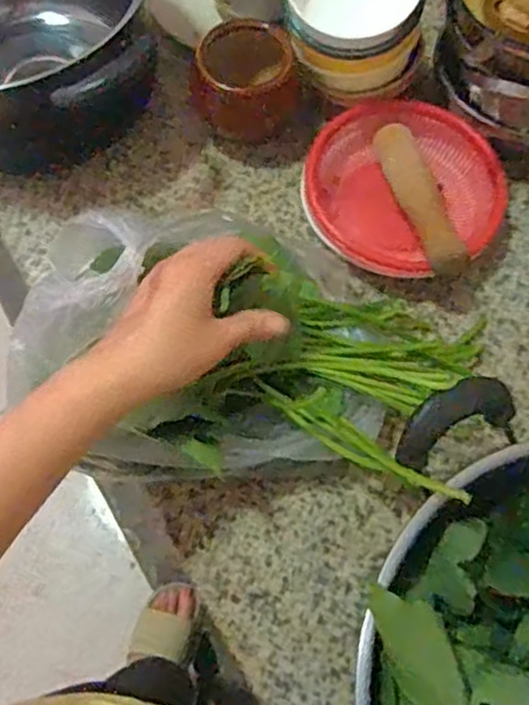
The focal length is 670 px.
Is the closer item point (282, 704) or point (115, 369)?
point (115, 369)

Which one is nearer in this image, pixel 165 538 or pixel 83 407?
pixel 83 407

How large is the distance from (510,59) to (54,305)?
43.1 cm

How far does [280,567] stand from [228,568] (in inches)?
1.57

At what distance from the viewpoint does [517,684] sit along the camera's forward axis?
437 mm

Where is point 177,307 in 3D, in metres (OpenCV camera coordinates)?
(-0.051, -0.028, 0.389)

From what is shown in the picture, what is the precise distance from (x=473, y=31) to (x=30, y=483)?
497 millimetres

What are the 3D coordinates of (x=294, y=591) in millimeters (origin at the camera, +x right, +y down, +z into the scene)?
(21, 177, 543)

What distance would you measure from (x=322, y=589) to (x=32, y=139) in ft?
1.547

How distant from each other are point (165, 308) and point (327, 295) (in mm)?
215

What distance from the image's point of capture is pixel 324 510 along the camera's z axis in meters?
0.560

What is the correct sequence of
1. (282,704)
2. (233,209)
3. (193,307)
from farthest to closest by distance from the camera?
(233,209), (282,704), (193,307)

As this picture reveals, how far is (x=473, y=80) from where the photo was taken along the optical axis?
0.589 metres

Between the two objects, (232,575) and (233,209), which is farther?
(233,209)

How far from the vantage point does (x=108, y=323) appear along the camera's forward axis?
370 mm

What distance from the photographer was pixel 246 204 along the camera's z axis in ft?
2.093

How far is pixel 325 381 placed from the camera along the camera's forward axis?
0.524 m

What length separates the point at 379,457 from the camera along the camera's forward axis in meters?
0.483

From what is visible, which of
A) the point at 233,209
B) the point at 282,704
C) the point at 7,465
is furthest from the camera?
the point at 233,209

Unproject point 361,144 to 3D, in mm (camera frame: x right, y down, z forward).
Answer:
(94, -203, 636)

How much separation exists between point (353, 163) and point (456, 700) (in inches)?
17.30

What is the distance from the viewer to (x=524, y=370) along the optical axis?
0.604 metres

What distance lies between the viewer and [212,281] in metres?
0.400
